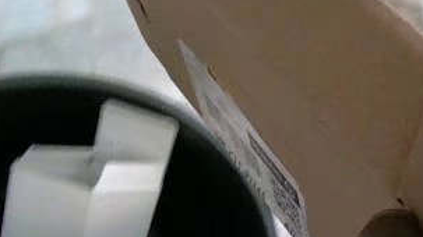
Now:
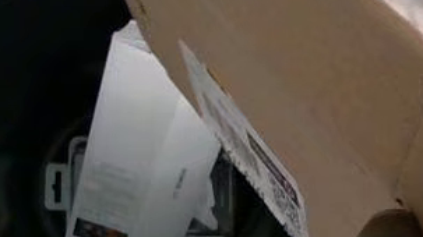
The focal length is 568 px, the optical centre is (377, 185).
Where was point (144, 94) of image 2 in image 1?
[52, 217]
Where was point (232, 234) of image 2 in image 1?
out of view
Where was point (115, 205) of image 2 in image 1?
out of view
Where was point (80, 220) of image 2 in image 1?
out of view
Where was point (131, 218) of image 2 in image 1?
out of view
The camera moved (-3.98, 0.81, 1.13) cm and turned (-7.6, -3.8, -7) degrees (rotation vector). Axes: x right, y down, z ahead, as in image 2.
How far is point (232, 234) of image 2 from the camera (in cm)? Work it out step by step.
Match in image 1: out of view, so can't triangulate
Depth by eye: about 63.4 cm
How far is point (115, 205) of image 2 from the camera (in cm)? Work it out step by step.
Match in image 1: out of view, so can't triangulate
Depth by eye: about 51.5 cm
